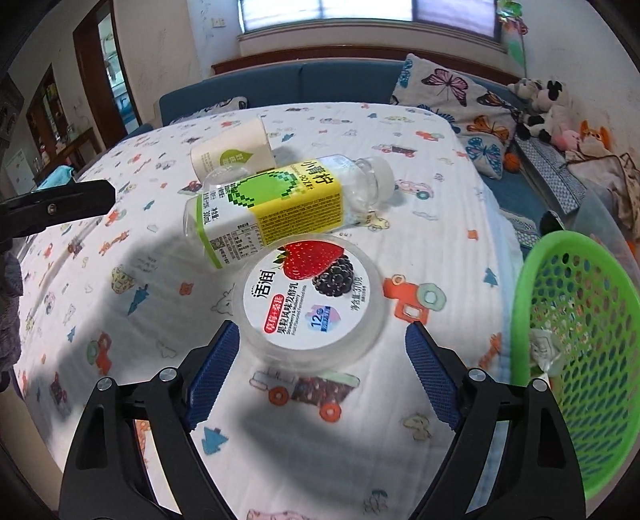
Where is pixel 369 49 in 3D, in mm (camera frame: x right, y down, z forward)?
(266, -1174, 996)

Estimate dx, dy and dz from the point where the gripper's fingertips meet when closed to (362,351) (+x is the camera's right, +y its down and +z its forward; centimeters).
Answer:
(2.1, 1.6, 0.1)

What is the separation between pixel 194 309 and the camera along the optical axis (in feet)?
0.509

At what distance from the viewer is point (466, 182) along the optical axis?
22.8cm

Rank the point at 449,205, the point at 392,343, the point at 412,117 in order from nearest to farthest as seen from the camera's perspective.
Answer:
the point at 392,343
the point at 449,205
the point at 412,117

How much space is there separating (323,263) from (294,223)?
35 millimetres

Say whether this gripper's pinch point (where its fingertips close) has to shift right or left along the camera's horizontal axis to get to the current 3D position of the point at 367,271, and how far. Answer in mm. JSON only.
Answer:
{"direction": "right", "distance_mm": 26}

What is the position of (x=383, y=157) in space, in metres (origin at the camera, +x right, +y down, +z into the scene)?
(0.073, -0.120, 0.269)

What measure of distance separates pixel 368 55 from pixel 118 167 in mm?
1343

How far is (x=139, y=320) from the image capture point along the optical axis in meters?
0.149

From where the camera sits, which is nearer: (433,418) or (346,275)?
(433,418)

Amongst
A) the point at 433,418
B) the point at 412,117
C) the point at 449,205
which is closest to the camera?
the point at 433,418

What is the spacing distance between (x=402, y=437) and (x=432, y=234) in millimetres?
147

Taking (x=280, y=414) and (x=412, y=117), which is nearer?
(x=280, y=414)

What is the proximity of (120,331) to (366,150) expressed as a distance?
0.323m

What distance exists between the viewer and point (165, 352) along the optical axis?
133 millimetres

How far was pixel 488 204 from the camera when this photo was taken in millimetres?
205

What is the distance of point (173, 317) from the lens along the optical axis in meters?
0.151

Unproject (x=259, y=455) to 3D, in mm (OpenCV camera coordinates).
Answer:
(-33, 103, 94)

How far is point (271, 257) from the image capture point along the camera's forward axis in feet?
0.513

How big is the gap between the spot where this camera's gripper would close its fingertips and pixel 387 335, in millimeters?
38

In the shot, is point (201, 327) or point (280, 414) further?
point (201, 327)

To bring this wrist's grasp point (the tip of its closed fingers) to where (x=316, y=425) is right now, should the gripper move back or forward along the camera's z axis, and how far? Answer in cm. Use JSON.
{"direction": "back", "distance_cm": 2.4}

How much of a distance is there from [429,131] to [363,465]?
0.410 meters

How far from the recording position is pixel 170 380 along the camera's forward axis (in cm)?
6.4

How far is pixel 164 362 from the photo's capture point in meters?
0.129

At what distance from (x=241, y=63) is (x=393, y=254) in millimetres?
1738
